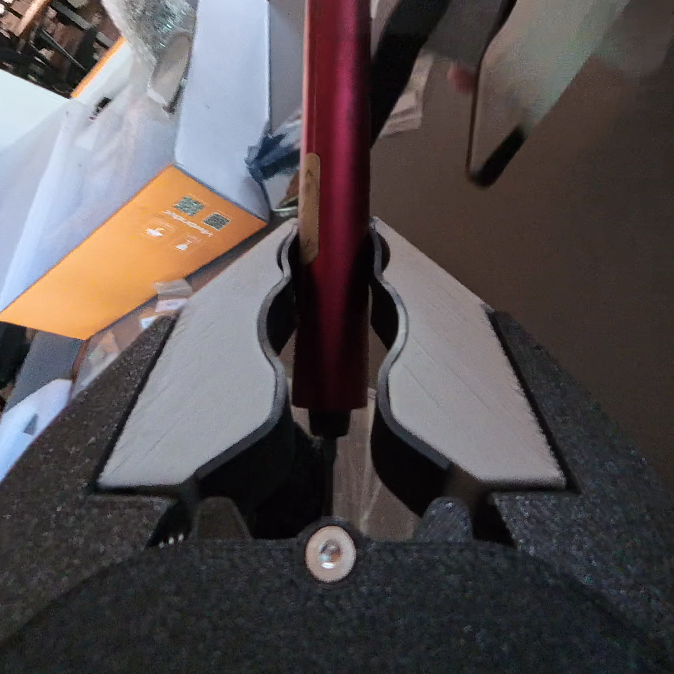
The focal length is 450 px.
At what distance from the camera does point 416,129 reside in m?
0.27

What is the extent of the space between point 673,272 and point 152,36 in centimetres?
46.1

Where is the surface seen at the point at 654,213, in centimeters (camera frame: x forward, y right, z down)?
(17.7, 13.0, -5.2)

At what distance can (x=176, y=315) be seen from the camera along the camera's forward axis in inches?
3.70

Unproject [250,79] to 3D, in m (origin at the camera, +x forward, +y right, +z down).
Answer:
(0.378, -0.080, -0.239)

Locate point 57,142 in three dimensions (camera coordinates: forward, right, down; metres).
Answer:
(0.519, -0.345, -0.243)

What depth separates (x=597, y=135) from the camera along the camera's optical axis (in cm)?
19.8

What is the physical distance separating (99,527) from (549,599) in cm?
5.4

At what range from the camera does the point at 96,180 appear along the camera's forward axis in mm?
426

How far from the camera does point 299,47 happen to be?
1.269ft

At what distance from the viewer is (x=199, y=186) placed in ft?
0.95

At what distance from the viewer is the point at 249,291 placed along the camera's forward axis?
99 millimetres

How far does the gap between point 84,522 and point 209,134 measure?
0.31 m

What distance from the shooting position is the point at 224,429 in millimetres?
73

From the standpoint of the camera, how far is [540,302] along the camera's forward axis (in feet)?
0.65
